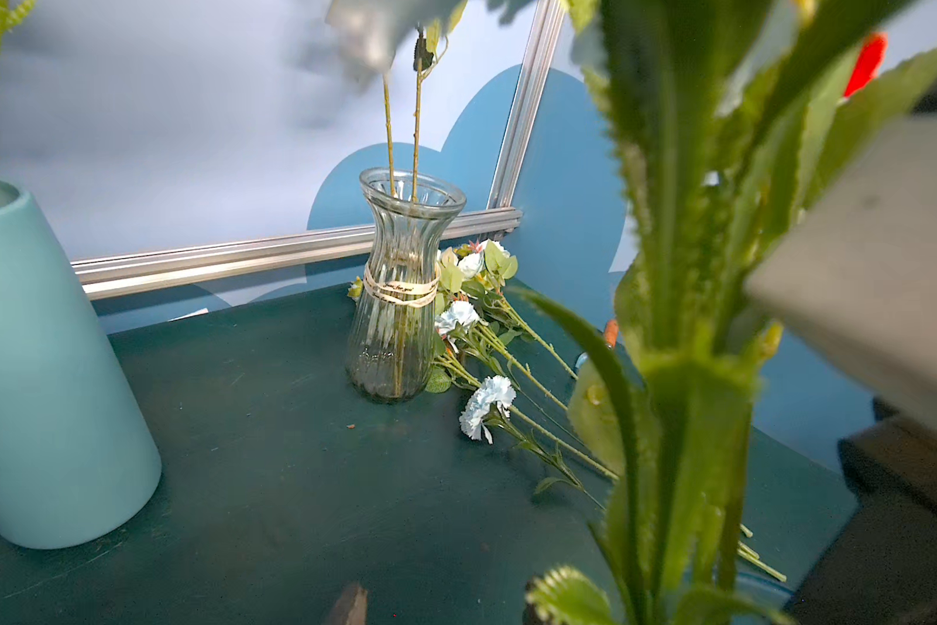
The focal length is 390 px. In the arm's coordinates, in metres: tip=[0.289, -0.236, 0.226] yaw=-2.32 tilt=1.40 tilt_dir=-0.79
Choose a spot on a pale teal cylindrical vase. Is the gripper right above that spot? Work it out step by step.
Pale teal cylindrical vase: at (5, 364)
Where the gripper would land: below the image
Gap right in the image ≈ -0.209 m
Gap up in the image ≈ 0.109 m
Image right, in the arm's axes = (cos(yaw), sin(yaw)) = (cos(-2.32), sin(-2.32)) = (-0.681, -0.732)
Image up, in the arm's axes = (-sin(yaw), cos(yaw)) = (0.732, -0.681)
Move = gap right × image right + gap up × image up = -0.209 × (-0.681, -0.732) + 0.109 × (0.732, -0.681) = (0.222, 0.079) m
Goal = tip + move = (0.289, -0.236) + (0.222, 0.079) = (0.511, -0.157) m
Distance to move = √(0.222² + 0.079²) = 0.236 m
Lined up (within 0.02 m)? 0.236 ≥ 0.02, so no
